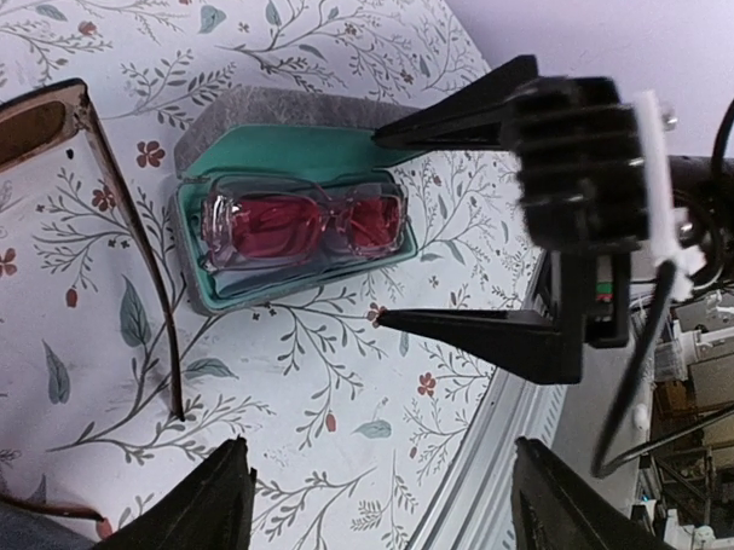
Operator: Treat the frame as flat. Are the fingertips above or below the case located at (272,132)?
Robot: below
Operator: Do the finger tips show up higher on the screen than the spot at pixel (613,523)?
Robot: yes
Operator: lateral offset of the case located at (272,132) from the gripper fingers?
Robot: left by 4.2 cm
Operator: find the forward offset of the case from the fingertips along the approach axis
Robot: about 9.4 cm
